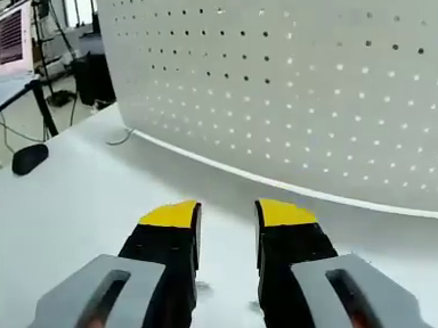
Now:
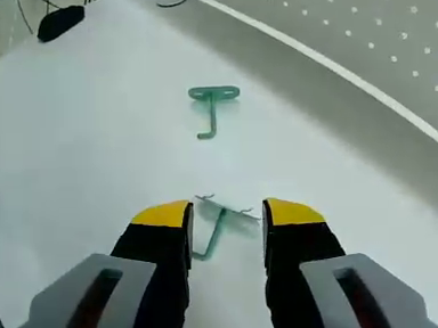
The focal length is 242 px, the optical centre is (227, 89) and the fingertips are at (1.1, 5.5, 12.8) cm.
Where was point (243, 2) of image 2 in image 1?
[180, 137]
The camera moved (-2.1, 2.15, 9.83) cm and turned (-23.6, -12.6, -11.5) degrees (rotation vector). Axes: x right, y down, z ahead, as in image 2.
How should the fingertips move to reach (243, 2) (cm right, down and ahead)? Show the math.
Same point in image 1: (180, 137)
Lens distortion: too large to triangulate
Depth by eye ≈ 29.9 cm
Right of the camera ≈ 2.1 cm
Down from the camera ≈ -11.3 cm
Offset = (right, down, depth) − fingertips = (2.1, -11.3, 29.9) − (1.1, 5.5, 12.8) = (1.0, -16.8, 17.1) cm
Is that point where the fingertips would close? no
